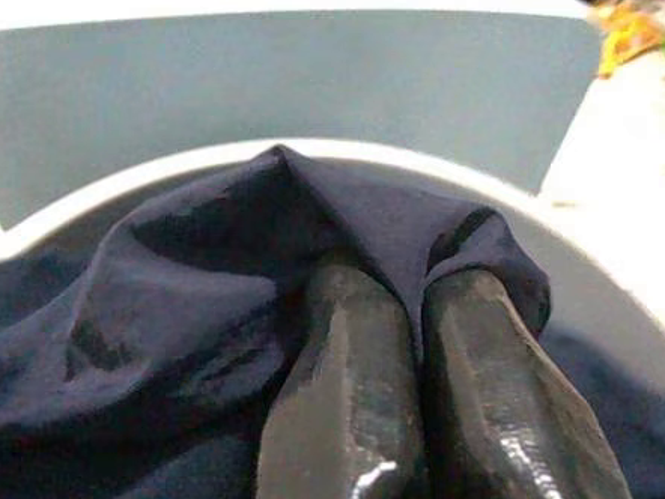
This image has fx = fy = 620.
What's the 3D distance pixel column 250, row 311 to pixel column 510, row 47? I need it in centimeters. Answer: 32.4 centimeters or so.
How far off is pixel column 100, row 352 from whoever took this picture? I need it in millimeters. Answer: Pixel column 100, row 352 sits about 96 millimeters away.
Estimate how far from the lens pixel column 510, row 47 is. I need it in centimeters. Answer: Roughly 36.4 centimeters.
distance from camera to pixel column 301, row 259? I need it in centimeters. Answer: About 9.5 centimeters from the camera.
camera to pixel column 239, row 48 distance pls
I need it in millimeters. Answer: The camera is 306 millimeters from pixel column 239, row 48.
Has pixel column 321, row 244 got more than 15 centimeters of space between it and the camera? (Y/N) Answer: N
